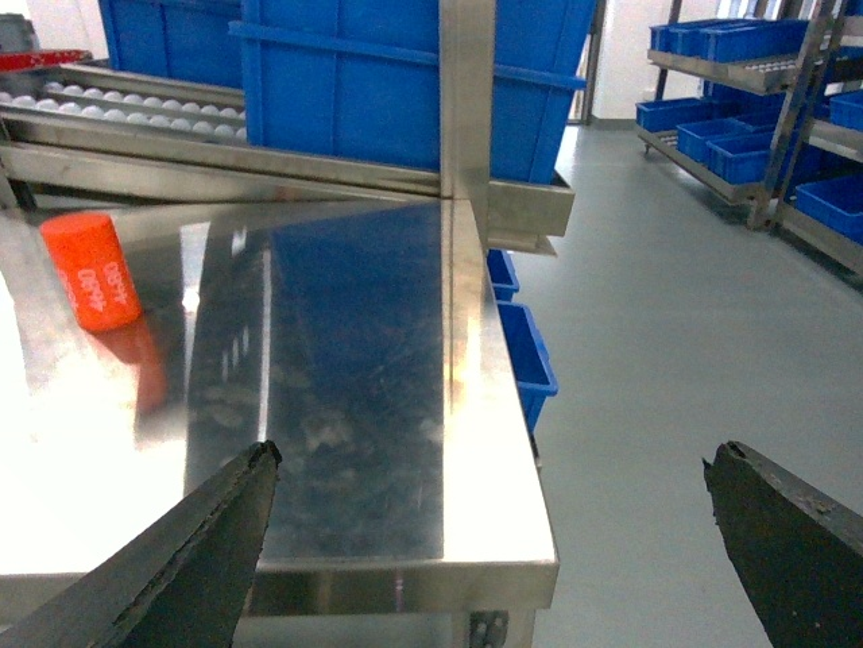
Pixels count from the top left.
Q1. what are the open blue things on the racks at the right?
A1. They're blue plastic bins stored on metal shelving.

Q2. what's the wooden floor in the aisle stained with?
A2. It isn't wood, it's a smooth grey floor.

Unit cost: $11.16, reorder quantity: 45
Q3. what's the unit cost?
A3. $11.16

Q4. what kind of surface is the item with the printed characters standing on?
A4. It's standing on a shiny, reflective metal table.

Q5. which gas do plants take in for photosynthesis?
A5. Carbon dioxide

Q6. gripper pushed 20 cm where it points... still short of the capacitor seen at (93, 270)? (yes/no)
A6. Yes

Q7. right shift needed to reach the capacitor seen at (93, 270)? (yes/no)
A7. No

